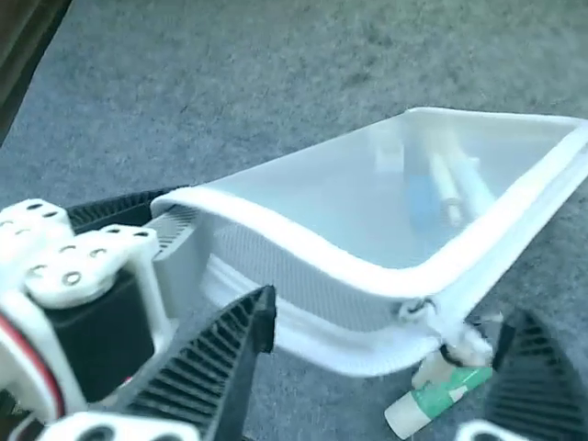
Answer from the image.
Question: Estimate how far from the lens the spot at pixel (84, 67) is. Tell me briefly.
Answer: Estimated at 48.3cm.

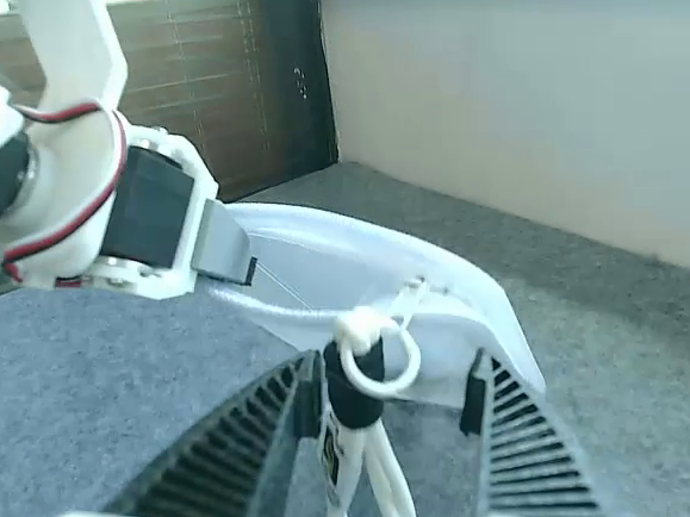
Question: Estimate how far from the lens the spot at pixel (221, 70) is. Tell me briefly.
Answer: Estimated at 67.2cm.

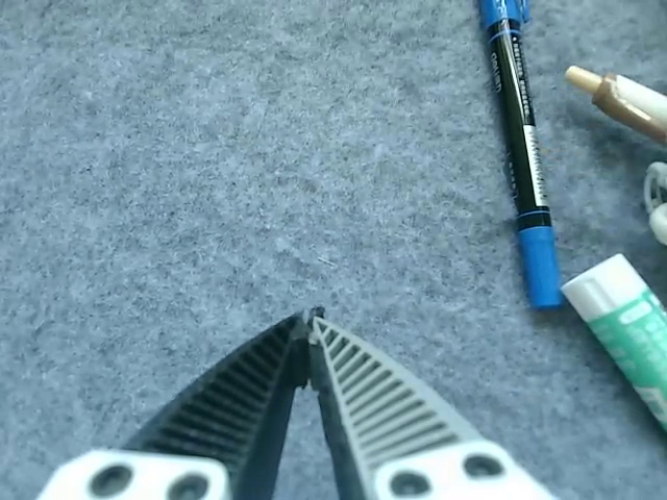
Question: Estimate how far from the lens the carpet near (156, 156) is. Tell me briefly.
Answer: Estimated at 20.0cm.

